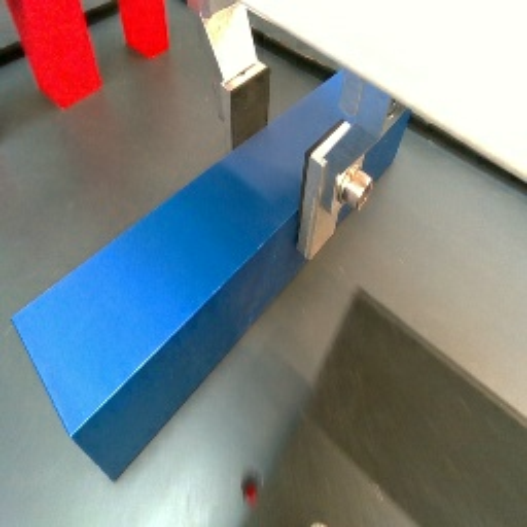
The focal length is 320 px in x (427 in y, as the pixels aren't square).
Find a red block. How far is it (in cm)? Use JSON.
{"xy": [54, 33], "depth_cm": 18.9}
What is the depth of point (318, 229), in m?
0.143
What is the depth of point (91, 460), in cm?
10.7
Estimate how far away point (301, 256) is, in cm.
15.2
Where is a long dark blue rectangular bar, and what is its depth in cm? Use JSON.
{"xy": [124, 338], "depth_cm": 10.7}
